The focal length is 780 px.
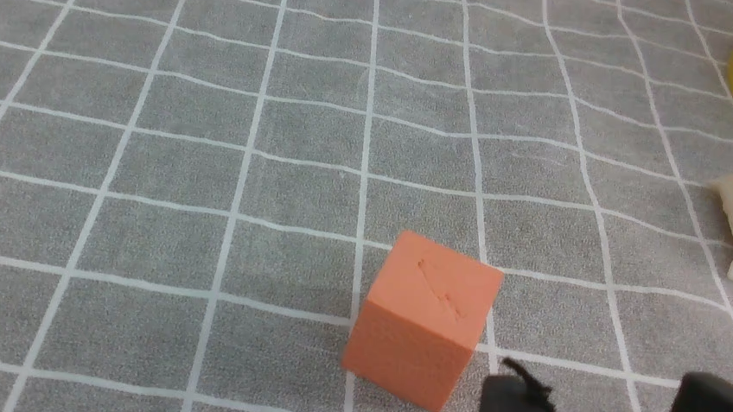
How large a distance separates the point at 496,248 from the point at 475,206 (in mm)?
23

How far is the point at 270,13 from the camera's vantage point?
0.396 metres

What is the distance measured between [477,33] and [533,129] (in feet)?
0.262

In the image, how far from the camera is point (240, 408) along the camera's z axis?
0.232 meters

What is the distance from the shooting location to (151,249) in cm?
26.8

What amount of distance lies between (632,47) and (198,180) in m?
0.275

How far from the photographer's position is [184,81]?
34.0 cm

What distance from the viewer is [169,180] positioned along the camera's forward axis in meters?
0.295

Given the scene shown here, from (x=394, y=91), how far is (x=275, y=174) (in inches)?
3.43

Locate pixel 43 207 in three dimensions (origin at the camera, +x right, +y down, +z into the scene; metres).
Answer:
(-0.114, 0.000, 0.270)

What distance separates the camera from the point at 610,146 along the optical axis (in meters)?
0.378

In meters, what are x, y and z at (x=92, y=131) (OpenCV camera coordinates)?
(-0.109, -0.030, 0.303)

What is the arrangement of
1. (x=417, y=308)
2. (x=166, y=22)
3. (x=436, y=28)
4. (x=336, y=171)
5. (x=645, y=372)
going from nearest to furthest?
1. (x=417, y=308)
2. (x=645, y=372)
3. (x=336, y=171)
4. (x=166, y=22)
5. (x=436, y=28)

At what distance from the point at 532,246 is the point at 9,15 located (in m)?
0.250

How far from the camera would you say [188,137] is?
0.314m

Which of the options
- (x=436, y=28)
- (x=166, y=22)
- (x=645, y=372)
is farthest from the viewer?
(x=436, y=28)

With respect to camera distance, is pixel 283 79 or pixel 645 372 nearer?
pixel 645 372

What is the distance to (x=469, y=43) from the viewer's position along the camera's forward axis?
0.417 meters

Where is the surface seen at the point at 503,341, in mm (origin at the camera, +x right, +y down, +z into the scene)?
(48, 48, 278)

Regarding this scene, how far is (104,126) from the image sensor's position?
0.308 metres

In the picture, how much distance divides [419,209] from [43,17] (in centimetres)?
19.2

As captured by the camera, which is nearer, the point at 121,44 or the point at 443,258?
the point at 443,258

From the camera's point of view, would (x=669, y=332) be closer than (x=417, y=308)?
No
